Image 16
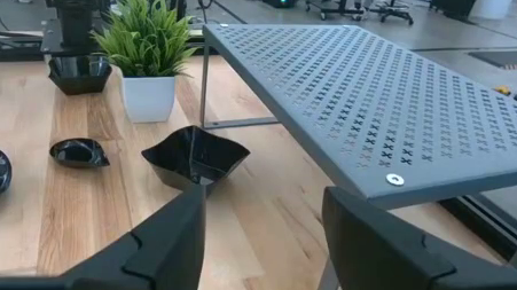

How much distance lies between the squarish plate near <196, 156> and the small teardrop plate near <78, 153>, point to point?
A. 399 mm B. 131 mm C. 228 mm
B. 131 mm
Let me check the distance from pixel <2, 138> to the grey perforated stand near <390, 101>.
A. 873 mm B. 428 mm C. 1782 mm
B. 428 mm
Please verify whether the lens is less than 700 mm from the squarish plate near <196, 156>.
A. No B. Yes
B. Yes
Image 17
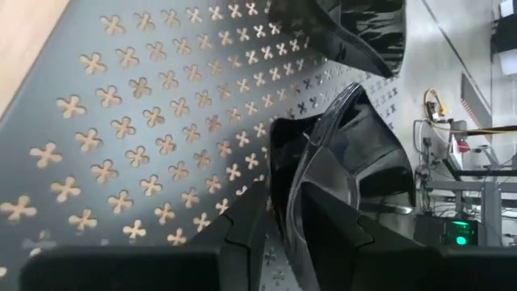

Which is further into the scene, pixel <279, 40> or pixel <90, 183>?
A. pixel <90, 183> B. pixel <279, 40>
B. pixel <279, 40>
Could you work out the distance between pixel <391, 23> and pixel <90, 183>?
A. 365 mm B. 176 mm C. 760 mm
B. 176 mm
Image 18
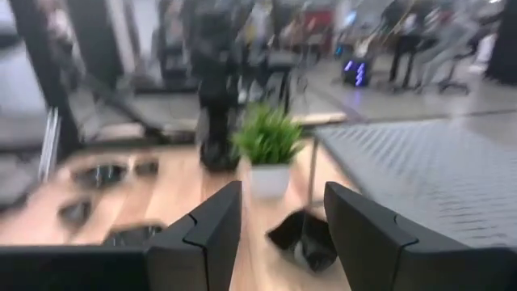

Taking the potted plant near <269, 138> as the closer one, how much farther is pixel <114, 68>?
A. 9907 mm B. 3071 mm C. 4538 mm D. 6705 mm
B. 3071 mm
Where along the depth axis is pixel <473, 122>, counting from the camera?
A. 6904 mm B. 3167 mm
B. 3167 mm
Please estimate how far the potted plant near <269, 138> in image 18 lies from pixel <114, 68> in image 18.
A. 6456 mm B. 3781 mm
B. 3781 mm
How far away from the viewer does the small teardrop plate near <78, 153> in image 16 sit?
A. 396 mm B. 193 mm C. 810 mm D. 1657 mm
A. 396 mm
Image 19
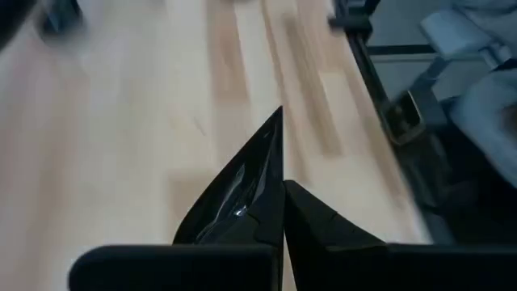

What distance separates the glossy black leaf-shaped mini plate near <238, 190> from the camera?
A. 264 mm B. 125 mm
B. 125 mm
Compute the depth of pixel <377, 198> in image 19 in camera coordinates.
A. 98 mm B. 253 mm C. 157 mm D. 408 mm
B. 253 mm
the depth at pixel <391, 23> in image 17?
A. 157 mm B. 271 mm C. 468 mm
A. 157 mm
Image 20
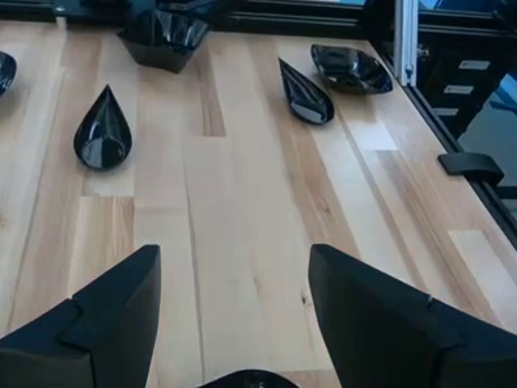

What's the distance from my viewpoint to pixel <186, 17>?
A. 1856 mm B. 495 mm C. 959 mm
B. 495 mm
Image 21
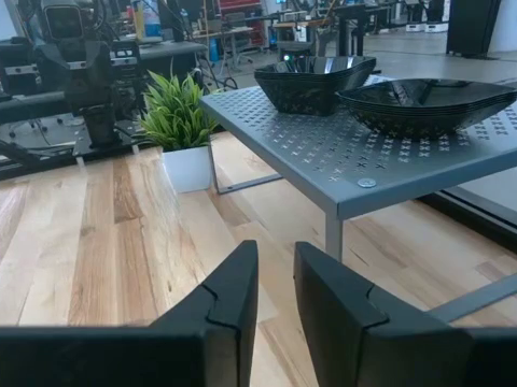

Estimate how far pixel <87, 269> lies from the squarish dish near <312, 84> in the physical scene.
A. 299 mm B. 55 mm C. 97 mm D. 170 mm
A. 299 mm
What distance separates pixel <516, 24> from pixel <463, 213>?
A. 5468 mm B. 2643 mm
A. 5468 mm
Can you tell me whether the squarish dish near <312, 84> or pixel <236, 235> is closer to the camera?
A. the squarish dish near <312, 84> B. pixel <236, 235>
A. the squarish dish near <312, 84>
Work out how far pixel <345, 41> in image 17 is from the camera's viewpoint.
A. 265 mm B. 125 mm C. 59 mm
B. 125 mm
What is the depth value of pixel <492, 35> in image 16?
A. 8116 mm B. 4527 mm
B. 4527 mm
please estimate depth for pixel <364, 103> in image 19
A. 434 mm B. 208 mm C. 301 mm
C. 301 mm
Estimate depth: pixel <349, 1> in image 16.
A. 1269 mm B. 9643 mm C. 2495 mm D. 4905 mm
D. 4905 mm
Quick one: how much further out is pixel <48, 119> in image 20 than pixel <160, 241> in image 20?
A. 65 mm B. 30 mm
A. 65 mm
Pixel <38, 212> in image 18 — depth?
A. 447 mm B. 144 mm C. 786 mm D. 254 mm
A. 447 mm
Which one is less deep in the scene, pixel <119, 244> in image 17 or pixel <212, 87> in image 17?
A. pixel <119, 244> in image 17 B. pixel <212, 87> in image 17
A. pixel <119, 244> in image 17
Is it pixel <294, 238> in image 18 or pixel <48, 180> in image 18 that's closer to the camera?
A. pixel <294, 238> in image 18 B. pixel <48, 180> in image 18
A. pixel <294, 238> in image 18
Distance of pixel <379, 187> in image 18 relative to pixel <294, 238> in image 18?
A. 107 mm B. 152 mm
B. 152 mm
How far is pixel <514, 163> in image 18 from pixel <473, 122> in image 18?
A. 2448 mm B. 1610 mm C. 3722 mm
C. 3722 mm
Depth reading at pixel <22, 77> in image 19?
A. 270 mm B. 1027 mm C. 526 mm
A. 270 mm
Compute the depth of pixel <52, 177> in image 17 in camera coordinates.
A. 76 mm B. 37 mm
A. 76 mm
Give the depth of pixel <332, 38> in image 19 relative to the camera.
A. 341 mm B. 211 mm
A. 341 mm
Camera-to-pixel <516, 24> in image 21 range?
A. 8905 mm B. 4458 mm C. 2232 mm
B. 4458 mm
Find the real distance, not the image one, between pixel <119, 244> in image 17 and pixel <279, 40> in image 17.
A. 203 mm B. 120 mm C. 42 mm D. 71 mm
B. 120 mm
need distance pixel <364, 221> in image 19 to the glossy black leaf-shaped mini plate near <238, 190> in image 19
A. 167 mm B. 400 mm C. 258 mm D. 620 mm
A. 167 mm
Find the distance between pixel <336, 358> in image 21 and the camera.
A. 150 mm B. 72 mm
B. 72 mm
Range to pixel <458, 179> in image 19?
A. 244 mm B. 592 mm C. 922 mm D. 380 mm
A. 244 mm
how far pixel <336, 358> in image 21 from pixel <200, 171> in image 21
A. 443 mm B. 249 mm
A. 443 mm
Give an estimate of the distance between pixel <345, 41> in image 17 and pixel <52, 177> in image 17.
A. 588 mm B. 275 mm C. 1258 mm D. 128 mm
D. 128 mm
